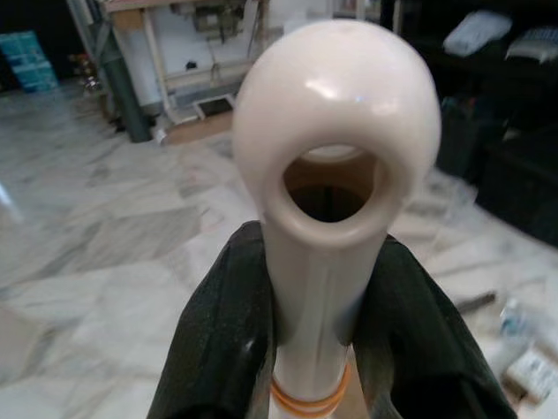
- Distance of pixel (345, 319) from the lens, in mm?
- approximately 73 mm
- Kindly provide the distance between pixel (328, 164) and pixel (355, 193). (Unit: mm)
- approximately 7 mm
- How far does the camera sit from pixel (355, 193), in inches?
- approximately 2.5 in
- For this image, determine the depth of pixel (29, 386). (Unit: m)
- approximately 0.917 m
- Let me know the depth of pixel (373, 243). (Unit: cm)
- approximately 6.1 cm
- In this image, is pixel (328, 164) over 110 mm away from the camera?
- nope
